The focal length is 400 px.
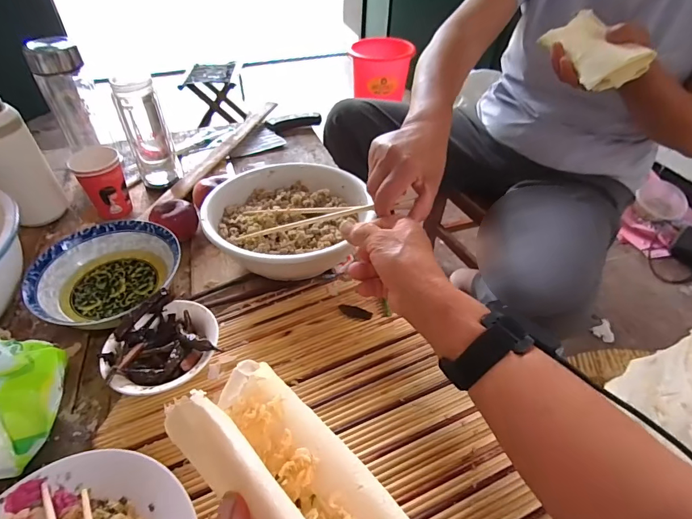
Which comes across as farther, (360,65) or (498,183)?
(360,65)

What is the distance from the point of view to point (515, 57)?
2.572ft

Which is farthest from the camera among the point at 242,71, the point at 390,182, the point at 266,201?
the point at 242,71

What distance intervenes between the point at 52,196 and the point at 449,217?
1166mm

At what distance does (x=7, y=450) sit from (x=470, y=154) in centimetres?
92.5

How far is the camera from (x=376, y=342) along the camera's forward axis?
1.446 ft

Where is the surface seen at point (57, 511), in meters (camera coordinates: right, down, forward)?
(-0.225, 0.196, 0.297)

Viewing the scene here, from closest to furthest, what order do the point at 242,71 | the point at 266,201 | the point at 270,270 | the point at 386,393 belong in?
the point at 386,393 < the point at 270,270 < the point at 266,201 < the point at 242,71

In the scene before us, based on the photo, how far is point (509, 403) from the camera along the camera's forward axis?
295mm

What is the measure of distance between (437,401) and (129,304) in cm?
37.9

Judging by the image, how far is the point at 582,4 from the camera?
66.9cm

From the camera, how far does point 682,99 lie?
0.64 meters

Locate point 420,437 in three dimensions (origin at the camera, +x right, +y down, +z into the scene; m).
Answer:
(0.066, 0.162, 0.370)

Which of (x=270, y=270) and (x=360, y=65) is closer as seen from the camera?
(x=270, y=270)

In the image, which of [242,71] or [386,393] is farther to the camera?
[242,71]

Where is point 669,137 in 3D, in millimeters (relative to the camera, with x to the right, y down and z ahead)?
(525, -199, 698)

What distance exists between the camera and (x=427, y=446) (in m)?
0.36

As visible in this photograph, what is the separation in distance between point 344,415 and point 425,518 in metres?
0.10

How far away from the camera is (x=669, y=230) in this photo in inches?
52.11

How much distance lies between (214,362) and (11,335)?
271 mm

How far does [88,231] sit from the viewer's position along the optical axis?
530 mm

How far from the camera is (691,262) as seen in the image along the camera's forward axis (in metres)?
1.29

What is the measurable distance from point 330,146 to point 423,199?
0.62 meters
